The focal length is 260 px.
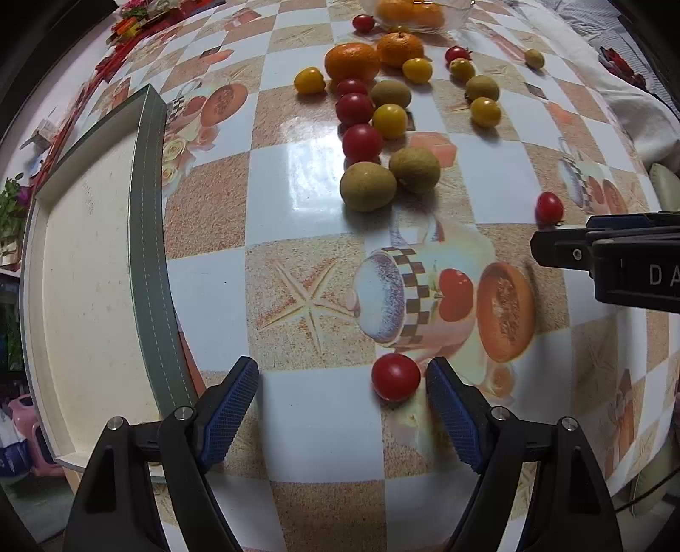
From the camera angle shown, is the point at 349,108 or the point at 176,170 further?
the point at 176,170

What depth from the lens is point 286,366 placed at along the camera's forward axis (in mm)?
123

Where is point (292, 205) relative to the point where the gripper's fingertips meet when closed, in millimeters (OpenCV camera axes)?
(-27, -80, 5)

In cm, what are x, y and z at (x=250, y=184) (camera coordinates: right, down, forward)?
(-5.5, -6.2, 13.9)

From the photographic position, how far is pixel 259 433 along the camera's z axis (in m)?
0.119

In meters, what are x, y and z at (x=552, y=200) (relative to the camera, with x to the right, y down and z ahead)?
(0.125, -0.053, 0.113)

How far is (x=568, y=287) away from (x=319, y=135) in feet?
0.602

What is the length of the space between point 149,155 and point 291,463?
0.218m

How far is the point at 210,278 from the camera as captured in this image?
0.434 feet

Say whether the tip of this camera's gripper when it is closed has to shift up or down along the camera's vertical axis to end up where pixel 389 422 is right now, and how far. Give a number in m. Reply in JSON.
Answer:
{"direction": "down", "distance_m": 0.031}

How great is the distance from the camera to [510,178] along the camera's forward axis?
13.2 cm

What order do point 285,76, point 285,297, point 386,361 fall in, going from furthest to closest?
point 285,76 > point 285,297 > point 386,361

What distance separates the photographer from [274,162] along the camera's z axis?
0.140 meters

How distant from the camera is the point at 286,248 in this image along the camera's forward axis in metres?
0.132

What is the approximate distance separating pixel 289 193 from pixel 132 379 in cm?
15.5

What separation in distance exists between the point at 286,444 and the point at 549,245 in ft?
0.545

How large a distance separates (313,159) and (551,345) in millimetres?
179

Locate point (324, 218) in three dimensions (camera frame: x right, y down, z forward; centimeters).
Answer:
(-0.9, -3.7, 13.3)

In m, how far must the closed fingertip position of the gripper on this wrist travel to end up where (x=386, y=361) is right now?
0.030

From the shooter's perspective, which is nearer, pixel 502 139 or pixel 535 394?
pixel 535 394

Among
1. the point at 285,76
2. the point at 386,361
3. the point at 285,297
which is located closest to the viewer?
the point at 386,361

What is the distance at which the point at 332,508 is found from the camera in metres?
0.110

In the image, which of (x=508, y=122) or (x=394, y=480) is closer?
(x=394, y=480)

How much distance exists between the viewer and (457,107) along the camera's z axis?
142 mm

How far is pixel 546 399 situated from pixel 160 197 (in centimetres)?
27.9

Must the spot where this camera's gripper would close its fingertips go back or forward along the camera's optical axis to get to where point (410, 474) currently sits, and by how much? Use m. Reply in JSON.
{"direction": "back", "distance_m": 0.019}

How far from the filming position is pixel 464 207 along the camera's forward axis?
130 millimetres
